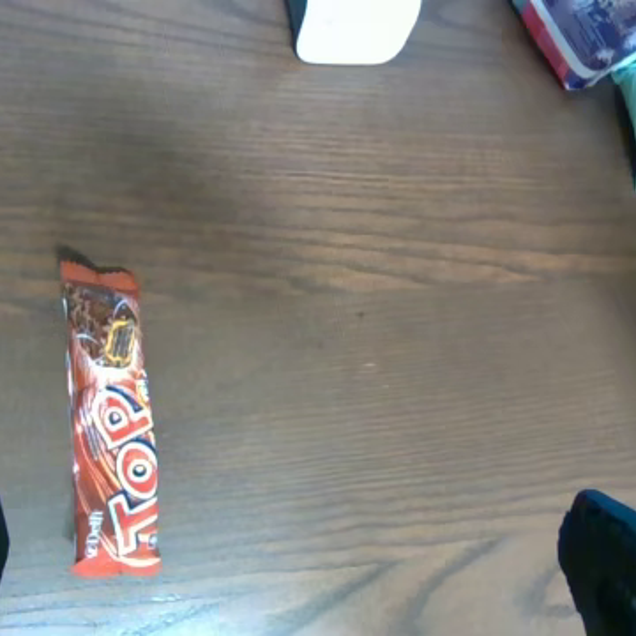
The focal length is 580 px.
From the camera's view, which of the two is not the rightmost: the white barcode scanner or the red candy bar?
The red candy bar.

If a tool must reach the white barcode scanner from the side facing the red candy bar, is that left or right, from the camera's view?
Left.

